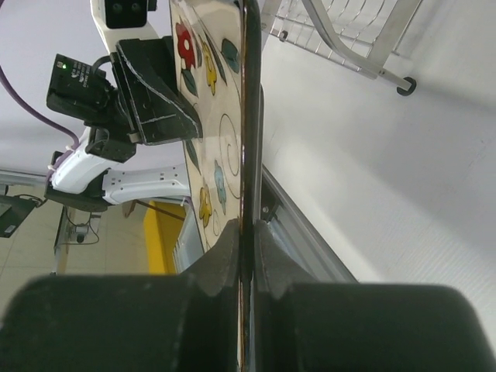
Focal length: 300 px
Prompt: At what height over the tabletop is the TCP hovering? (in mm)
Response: 276 millimetres

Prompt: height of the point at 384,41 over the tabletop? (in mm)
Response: 69 millimetres

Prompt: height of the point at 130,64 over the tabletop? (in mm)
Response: 328 millimetres

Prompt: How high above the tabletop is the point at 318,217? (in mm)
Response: 0 millimetres

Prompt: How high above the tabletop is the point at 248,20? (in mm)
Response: 311 millimetres

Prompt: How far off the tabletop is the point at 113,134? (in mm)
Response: 325 millimetres

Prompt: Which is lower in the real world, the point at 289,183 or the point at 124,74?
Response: The point at 289,183

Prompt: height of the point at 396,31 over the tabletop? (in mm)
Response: 61 millimetres

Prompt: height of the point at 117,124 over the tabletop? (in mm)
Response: 323 millimetres

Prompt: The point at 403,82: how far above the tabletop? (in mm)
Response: 20 millimetres

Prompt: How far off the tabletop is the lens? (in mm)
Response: 348 millimetres

